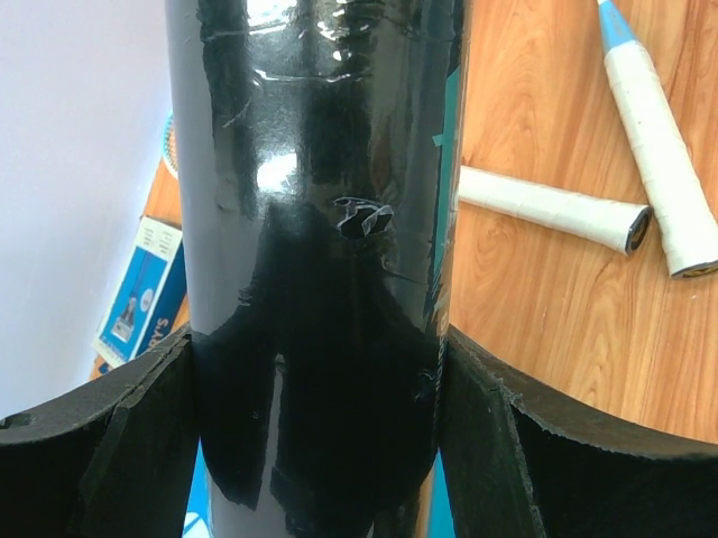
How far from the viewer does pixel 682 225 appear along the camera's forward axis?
11.17 inches

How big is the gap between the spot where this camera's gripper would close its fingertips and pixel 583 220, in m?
0.23

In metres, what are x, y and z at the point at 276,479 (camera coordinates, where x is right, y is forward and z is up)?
(-0.018, 0.105, -0.046)

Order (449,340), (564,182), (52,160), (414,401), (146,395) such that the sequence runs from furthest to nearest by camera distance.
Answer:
(52,160) > (564,182) > (449,340) > (414,401) > (146,395)

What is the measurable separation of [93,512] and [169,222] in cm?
62.8

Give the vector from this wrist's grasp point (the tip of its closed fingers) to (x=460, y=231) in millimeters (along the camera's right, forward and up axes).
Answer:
(91, 242, 49)

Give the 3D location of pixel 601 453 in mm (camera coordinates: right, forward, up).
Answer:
(30, 61, -23)

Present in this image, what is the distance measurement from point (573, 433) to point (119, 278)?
0.75 m

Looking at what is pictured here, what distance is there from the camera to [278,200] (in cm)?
8.7

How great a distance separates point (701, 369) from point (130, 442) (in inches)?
12.03

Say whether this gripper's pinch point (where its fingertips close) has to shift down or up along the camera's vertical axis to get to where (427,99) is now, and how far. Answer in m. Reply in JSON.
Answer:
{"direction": "up", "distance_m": 0.049}

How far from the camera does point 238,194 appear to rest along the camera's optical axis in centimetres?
8.9

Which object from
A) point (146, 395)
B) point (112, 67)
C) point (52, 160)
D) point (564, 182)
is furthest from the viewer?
point (112, 67)

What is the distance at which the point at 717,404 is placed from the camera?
0.27 metres

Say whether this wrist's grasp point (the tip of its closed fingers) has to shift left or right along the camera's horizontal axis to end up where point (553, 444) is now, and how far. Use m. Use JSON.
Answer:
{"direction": "right", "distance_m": 0.040}

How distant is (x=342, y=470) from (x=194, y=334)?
46mm

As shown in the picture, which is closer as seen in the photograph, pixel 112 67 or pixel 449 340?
pixel 449 340

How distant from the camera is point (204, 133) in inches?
3.51

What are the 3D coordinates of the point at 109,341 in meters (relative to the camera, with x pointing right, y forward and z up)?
(-0.319, 0.596, -0.092)

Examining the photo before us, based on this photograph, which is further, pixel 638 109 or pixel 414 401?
pixel 638 109

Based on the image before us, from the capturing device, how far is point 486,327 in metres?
0.36

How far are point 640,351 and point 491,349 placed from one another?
0.09 meters

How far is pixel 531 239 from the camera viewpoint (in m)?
0.36

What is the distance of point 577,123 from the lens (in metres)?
0.36

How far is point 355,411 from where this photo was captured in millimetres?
100

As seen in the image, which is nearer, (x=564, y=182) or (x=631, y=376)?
(x=631, y=376)

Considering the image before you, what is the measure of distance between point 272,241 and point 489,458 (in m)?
0.06
